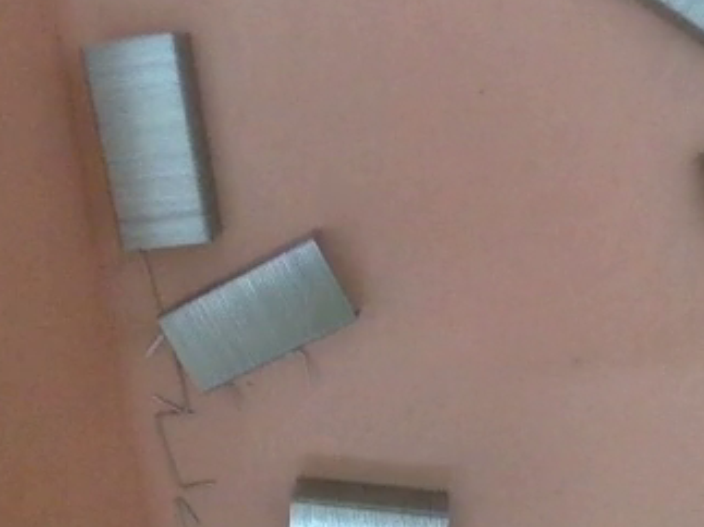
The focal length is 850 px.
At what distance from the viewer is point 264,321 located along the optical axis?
0.372 ft

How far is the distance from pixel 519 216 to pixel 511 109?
0.01 m

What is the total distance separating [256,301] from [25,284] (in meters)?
0.03

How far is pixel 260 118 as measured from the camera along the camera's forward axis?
11.3cm

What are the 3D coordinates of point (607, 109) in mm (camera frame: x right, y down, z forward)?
(32, -19, 108)

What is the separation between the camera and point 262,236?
0.12m

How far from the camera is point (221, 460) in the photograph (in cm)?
12.5

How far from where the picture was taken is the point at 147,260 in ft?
0.39

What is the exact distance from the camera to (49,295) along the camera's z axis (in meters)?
0.11

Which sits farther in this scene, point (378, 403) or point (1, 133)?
point (378, 403)

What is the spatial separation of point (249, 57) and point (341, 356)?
42 mm

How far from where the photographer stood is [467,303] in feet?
0.38

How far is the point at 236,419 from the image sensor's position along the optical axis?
12.3 cm

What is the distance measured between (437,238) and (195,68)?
1.52 inches

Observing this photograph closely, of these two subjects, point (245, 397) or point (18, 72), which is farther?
point (245, 397)

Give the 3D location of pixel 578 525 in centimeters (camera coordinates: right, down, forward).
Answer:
(3.3, 3.9, 12.3)

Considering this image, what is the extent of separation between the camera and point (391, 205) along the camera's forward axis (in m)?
0.11

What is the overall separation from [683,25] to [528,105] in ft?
0.07

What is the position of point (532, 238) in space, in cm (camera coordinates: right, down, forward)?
(2.4, -0.3, 11.3)
